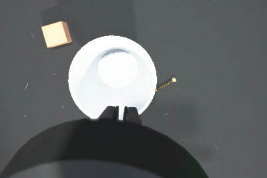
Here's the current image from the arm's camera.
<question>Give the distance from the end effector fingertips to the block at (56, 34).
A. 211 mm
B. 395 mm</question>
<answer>A</answer>
